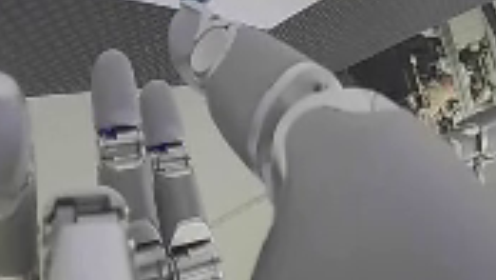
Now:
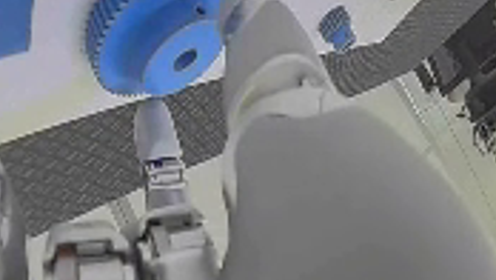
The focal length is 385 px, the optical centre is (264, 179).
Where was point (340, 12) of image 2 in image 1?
out of view
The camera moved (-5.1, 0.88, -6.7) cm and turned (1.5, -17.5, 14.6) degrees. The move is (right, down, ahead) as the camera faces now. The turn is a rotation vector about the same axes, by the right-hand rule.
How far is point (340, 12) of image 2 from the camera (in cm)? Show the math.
Same point in image 1: out of view, so can't triangulate
Depth by eye: about 24.3 cm
